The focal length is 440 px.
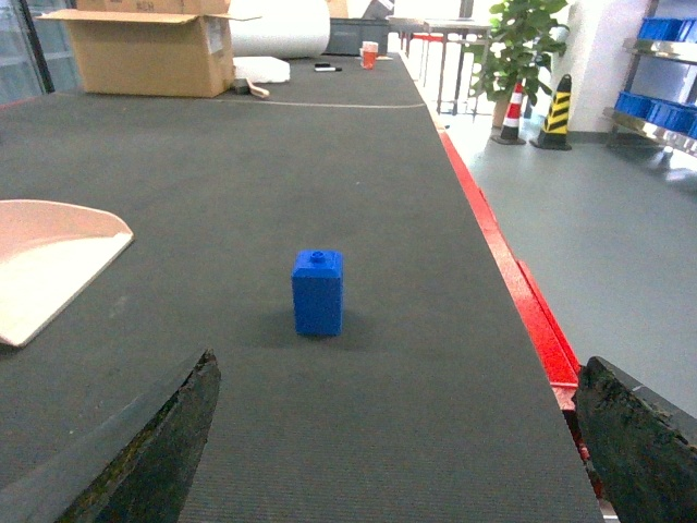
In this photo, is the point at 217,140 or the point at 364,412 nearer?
the point at 364,412

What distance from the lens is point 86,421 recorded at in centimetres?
34.0

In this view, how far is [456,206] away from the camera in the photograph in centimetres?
73.7

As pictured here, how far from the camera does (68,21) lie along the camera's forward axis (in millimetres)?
1360

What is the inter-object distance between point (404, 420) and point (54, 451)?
10.09 inches

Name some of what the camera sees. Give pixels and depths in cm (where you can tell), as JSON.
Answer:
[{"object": "red strip", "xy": [513, 272], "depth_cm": 55.3}, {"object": "plant", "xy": [522, 43]}, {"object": "striped post", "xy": [555, 110]}]

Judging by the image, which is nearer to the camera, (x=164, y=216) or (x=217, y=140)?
(x=164, y=216)

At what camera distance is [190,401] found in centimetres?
8.3

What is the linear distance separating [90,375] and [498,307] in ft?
1.327

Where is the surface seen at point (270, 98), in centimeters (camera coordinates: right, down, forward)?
(-29.0, -58.5, 149.1)

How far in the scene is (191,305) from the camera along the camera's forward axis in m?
0.467

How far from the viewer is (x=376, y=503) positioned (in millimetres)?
289

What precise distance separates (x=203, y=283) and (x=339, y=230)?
21.9 cm

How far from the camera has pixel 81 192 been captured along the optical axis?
0.747m

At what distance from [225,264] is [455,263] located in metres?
0.292

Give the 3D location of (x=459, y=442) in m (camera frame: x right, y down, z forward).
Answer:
(0.079, 0.132, 0.331)

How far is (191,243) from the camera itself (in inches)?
23.34

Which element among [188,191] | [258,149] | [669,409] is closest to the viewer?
[669,409]
